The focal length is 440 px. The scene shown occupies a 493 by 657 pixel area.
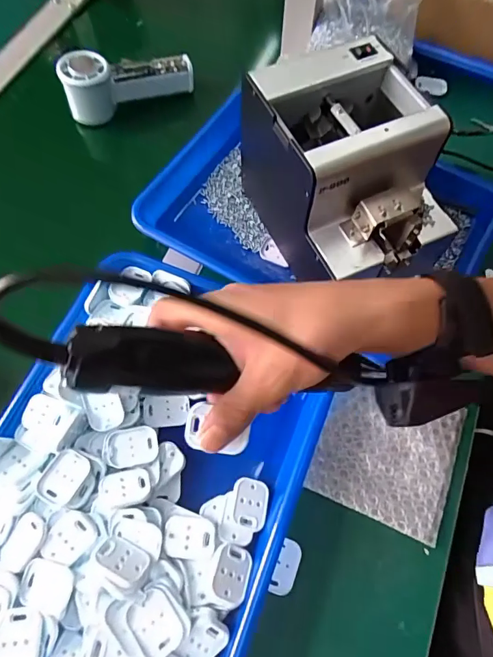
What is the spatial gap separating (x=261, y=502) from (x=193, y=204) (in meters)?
0.313

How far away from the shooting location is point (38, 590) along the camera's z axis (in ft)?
1.030

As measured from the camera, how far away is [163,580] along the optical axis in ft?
1.059

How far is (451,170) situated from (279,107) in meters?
0.229

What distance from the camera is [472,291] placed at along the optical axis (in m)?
0.261

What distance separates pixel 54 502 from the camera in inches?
13.22

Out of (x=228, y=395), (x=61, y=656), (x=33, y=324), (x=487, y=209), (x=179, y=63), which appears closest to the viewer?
(x=228, y=395)

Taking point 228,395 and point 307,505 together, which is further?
point 307,505

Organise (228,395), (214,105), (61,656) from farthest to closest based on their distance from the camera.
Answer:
1. (214,105)
2. (61,656)
3. (228,395)

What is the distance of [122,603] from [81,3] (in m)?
0.717

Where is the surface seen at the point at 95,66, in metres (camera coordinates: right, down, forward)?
(-0.166, -0.289, 0.488)

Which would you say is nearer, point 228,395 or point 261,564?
point 228,395

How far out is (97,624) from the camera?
0.304 metres

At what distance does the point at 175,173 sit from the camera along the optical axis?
0.476 metres

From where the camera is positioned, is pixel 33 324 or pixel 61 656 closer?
pixel 61 656

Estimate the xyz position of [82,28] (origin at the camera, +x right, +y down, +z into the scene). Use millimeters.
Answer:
(-241, -440, 648)

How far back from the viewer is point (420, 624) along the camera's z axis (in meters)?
0.343

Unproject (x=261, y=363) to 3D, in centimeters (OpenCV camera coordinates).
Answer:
(0.9, 2.0, 24.8)

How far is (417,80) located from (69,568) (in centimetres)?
65.8

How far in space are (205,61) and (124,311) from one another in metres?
0.809

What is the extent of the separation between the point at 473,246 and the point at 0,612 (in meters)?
0.521

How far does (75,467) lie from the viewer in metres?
0.348

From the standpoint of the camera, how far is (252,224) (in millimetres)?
476
